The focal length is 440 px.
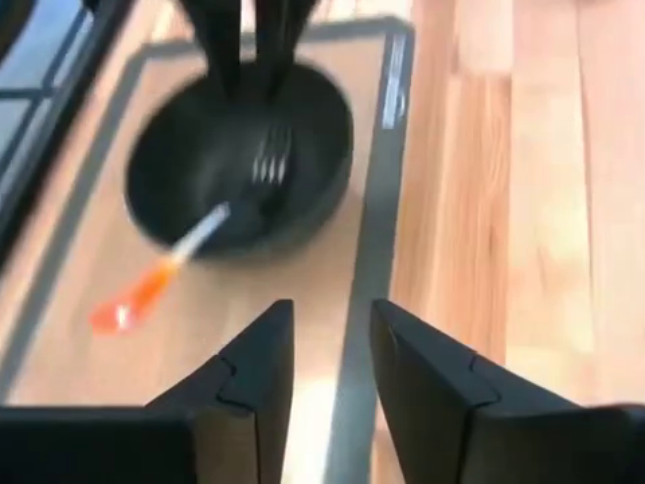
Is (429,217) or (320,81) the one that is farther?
(429,217)

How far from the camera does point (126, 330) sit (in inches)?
12.30

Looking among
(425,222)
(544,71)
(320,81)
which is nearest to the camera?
(320,81)

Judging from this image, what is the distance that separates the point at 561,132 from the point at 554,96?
0.103ft

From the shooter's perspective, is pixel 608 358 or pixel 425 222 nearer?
pixel 608 358

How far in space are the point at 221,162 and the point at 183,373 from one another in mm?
155

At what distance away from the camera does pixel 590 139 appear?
0.295 metres

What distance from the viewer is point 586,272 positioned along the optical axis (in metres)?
0.261

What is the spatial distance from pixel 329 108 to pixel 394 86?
0.099 metres

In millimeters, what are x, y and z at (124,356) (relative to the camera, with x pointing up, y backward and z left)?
(-83, -304, 143)

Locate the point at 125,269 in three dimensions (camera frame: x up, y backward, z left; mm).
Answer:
(-22, -336, 157)

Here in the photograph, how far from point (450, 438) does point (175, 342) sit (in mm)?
268

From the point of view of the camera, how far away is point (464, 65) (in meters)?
0.344

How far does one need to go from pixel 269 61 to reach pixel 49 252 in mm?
264

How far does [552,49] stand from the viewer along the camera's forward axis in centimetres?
33.2

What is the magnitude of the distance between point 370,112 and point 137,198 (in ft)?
0.614

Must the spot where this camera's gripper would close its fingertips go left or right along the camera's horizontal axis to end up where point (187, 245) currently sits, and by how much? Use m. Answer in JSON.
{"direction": "left", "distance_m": 0.079}

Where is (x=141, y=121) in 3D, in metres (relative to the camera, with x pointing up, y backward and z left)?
(0.114, -0.404, 0.173)

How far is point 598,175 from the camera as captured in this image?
0.930 ft

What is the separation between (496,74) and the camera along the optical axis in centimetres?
33.4

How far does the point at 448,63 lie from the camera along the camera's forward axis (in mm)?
349

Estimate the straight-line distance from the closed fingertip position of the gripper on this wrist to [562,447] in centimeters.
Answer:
7.0

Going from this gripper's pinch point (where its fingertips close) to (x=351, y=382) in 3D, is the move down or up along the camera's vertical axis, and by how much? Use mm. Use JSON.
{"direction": "down", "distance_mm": 65}

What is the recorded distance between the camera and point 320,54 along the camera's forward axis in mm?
385

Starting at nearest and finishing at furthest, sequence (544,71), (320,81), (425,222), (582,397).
1. (582,397)
2. (320,81)
3. (425,222)
4. (544,71)

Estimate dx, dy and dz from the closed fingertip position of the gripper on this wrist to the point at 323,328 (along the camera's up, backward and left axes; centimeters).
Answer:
(-3.6, -17.1, 0.3)

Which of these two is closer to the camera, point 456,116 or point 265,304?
point 265,304
